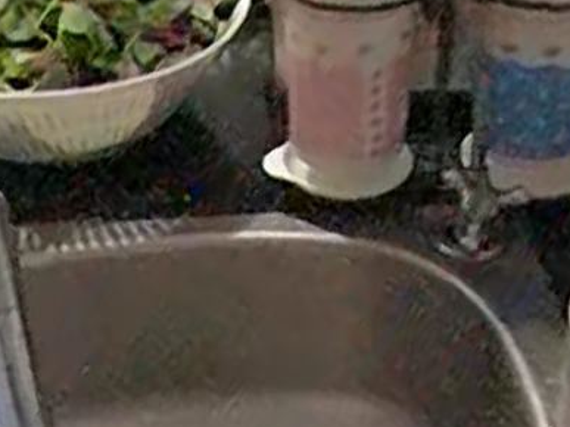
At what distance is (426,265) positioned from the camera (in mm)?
608

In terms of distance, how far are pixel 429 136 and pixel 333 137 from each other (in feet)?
0.303

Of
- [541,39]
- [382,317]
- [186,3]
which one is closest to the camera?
[541,39]

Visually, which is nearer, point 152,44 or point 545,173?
point 545,173

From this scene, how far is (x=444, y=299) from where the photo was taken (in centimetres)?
60.6

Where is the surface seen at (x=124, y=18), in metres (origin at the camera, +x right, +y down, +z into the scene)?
(-0.110, -0.133, 0.716)

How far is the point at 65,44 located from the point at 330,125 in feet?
0.673

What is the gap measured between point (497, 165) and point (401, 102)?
0.073 metres

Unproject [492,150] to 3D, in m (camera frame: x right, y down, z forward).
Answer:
(0.125, -0.038, 0.629)

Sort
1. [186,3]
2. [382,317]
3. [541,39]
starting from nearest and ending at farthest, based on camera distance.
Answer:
1. [541,39]
2. [382,317]
3. [186,3]

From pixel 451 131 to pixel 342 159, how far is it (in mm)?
87

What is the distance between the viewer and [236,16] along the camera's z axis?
2.294 ft

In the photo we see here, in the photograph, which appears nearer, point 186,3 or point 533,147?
point 533,147

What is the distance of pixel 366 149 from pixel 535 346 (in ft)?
0.485

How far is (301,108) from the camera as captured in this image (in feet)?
2.040

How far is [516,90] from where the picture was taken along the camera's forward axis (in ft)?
1.928

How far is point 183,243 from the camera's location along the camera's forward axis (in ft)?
2.130

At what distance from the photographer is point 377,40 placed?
0.576 meters

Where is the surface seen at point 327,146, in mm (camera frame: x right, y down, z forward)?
(25, -40, 619)

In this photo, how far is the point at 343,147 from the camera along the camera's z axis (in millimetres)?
613

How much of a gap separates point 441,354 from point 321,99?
0.546 ft

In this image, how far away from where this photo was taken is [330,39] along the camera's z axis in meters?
0.565
